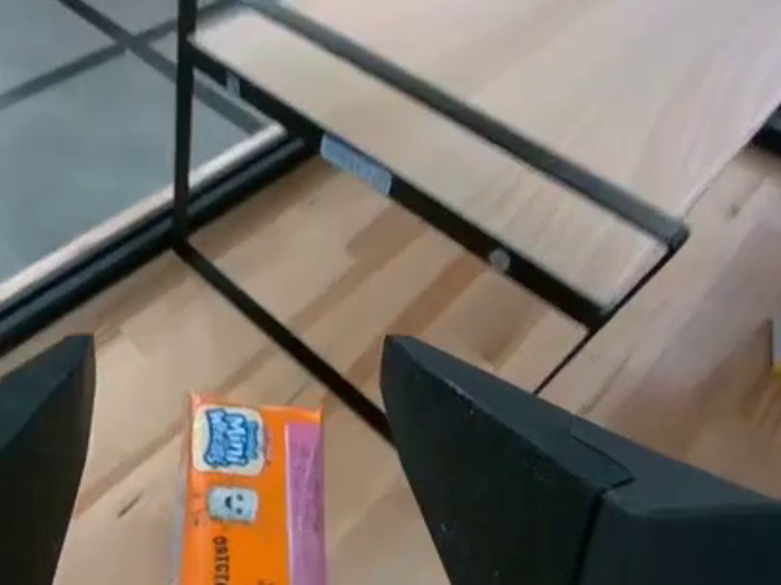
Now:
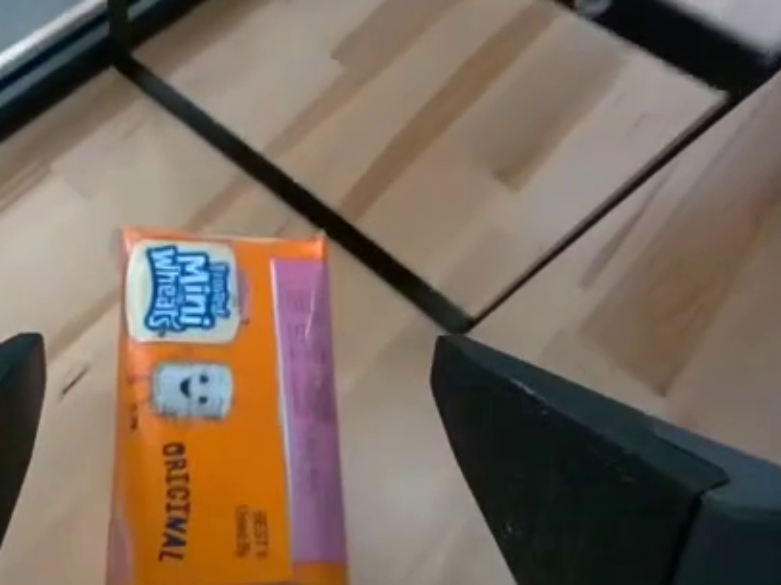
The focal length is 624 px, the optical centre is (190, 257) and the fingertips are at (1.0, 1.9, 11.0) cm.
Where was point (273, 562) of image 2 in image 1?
out of view
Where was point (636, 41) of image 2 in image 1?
[530, 287]
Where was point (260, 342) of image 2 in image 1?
[276, 476]
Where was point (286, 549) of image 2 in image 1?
out of view
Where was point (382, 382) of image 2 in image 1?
[377, 529]
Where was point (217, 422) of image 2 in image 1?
[247, 526]
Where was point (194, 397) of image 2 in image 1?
[234, 509]
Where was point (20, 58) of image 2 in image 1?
[105, 241]
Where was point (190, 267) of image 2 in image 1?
[233, 424]
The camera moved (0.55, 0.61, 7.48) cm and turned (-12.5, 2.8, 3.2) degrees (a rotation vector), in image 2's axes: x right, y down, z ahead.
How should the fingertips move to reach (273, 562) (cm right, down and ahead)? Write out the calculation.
Same point in image 1: out of view, so can't triangulate
Estimated depth ≈ 9.3 cm
Right of the camera = (x - centre x) * depth / focal length = (273 - 190) * 9.3 / 624 = 1.2 cm
Down from the camera = (y - centre y) * depth / focal length = (562 - 257) * 9.3 / 624 = 4.5 cm
Offset = (right, down, depth) - fingertips = (1.2, 4.5, 9.3) - (1.0, 1.9, 11.0) = (0.2, 2.6, -1.7) cm
Is that point where the fingertips would close? no
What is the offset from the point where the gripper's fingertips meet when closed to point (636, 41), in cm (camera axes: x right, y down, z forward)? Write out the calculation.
Same point in image 1: (530, 287)
Lens distortion: small
Without the rotation = (530, 287) rotated by (12.5, -2.8, -3.2) degrees = (494, 133)
Disparity in x = 494 - 636 = -142 px
Pixels from centre = 494 - 190 = 304 px
Depth = (focal length * move right - pixels from centre * move ahead) / disparity = (624 * 0.55 - 304 * 7.48) / (-142) = (343.2 - 2273.92) / (-142) = -1930.72 / (-142) = 13.6 cm
Right of the camera ≈ 9.9 cm
Down from the camera ≈ -4.8 cm
Offset = (right, down, depth) - fingertips = (9.9, -4.8, 13.6) - (1.0, 1.9, 11.0) = (8.9, -6.7, 2.6) cm
Is that point where the fingertips would close? no
